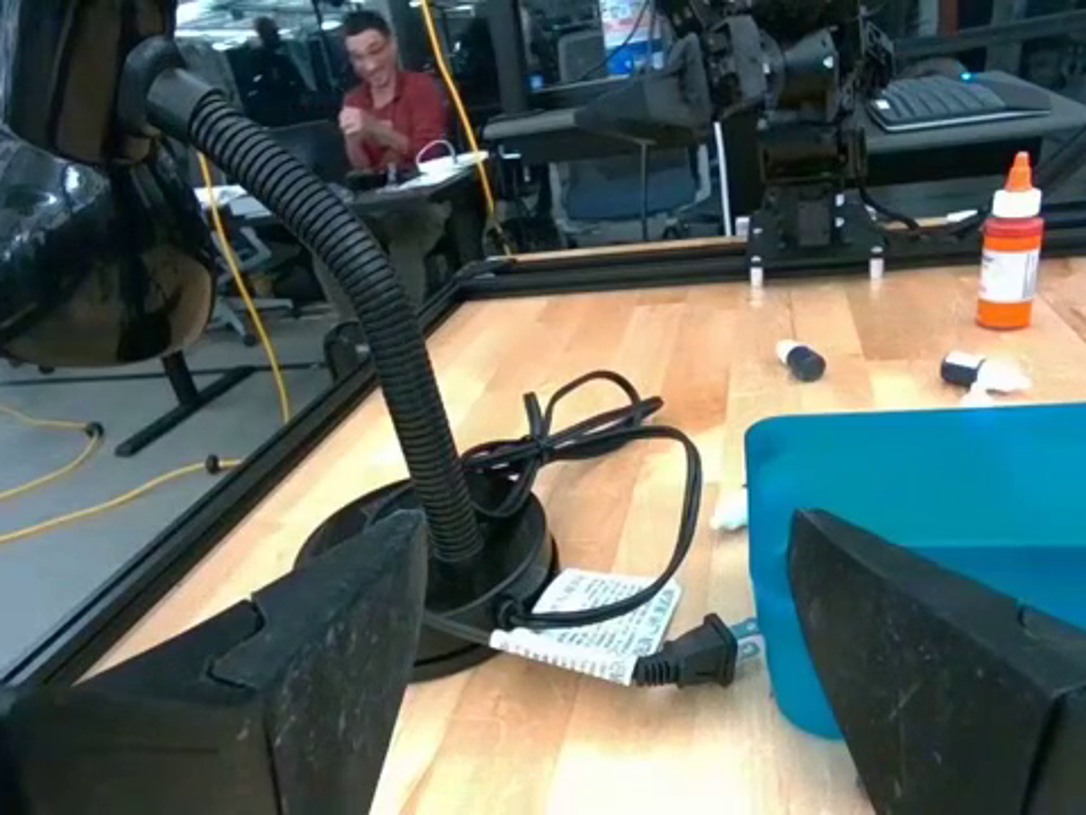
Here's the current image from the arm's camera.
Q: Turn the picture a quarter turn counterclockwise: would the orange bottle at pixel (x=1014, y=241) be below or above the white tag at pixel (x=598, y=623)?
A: Above.
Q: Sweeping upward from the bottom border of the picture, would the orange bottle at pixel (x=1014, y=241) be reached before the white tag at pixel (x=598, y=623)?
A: No.
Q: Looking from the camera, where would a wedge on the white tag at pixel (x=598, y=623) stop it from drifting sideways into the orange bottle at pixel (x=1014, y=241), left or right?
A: Right.
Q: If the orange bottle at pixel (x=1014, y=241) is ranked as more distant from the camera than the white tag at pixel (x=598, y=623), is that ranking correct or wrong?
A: Correct.
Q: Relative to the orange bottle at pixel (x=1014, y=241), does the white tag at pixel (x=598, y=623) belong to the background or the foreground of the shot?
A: The foreground.
